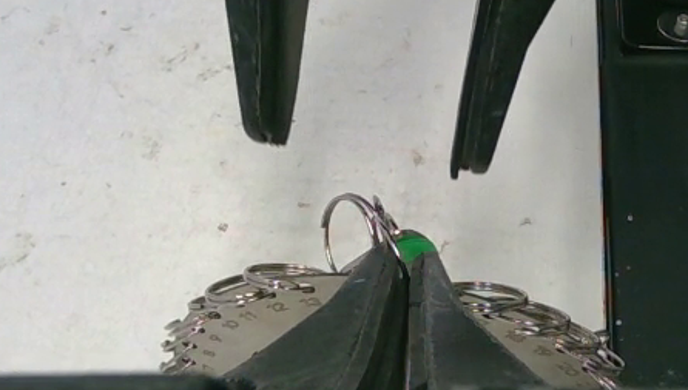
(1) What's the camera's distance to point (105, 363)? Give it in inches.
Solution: Maybe 12.8in.
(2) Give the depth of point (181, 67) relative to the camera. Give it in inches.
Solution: About 17.3in from the camera.
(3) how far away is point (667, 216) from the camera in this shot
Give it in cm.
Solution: Depth: 31.2cm.
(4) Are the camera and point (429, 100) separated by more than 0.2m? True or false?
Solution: True.
